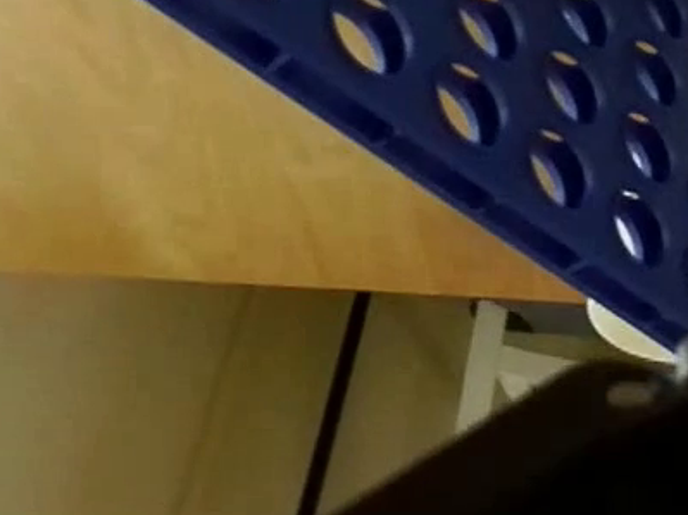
Distance from the surface at (404, 286) to the surface at (676, 221) (centimetres)?
45.4 centimetres
Ranking the surface at (676, 221) and the surface at (33, 407) by distance from the camera, which comes out farther?
the surface at (33, 407)
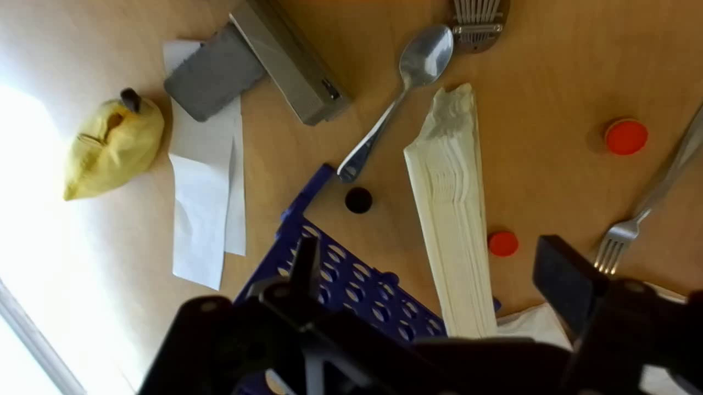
Distance from the surface at (4, 281) to the surface at (170, 79) (centimetres)?
57.3 centimetres
Ranking the surface at (329, 260) and the surface at (125, 285) by distance from the camera, which comes out farther?
the surface at (125, 285)
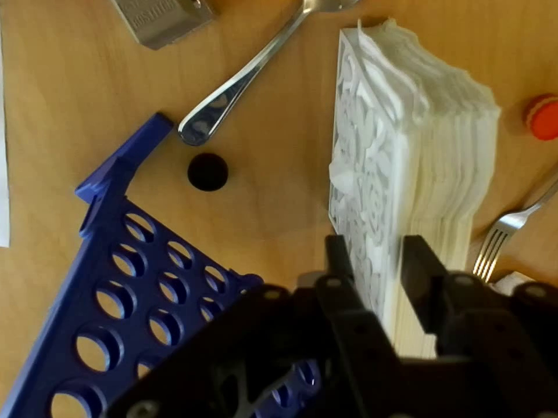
Distance from the surface at (329, 295) to the surface at (366, 330) (centimetres)?
2.5 centimetres
Ranking the surface at (458, 230) and the surface at (537, 244) by distance from the camera, which comes out farther?
the surface at (537, 244)
